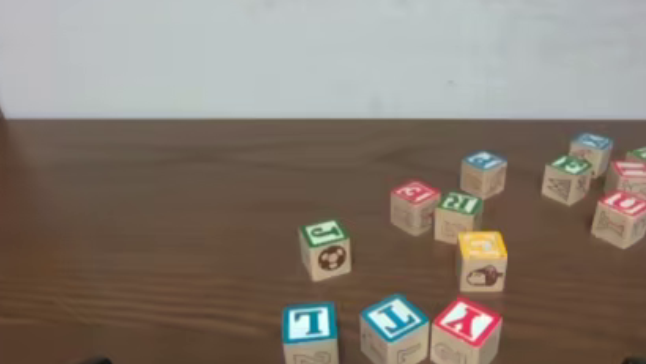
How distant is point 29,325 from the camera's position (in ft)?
1.16

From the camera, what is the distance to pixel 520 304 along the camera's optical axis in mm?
330

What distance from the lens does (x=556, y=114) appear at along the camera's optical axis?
1.919 ft

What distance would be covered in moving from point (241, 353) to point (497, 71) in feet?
1.40

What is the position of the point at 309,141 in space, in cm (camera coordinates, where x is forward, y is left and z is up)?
(57.8, 1.4, 4.5)

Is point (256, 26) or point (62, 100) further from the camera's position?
point (62, 100)

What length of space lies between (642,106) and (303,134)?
1.280ft

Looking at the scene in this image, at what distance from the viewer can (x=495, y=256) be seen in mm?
328

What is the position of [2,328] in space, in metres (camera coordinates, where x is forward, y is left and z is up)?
(0.352, 0.214, -0.099)

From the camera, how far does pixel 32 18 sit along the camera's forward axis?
645 mm

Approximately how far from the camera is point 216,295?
1.195 ft

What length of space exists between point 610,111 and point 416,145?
0.776 feet

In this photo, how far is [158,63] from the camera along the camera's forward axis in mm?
642

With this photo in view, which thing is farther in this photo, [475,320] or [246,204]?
[246,204]

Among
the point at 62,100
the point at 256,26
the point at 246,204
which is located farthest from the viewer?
the point at 62,100

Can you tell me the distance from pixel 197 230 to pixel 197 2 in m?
0.29

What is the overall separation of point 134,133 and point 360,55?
0.28 m

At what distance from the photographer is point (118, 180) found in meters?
0.53

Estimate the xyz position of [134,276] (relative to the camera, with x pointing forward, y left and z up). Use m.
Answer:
(0.390, 0.140, -0.071)

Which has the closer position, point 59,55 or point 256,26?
point 256,26

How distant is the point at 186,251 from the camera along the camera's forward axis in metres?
0.41

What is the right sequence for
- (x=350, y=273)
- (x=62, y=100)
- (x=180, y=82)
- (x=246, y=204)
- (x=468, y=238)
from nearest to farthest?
1. (x=468, y=238)
2. (x=350, y=273)
3. (x=246, y=204)
4. (x=180, y=82)
5. (x=62, y=100)

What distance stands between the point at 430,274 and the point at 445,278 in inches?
0.42
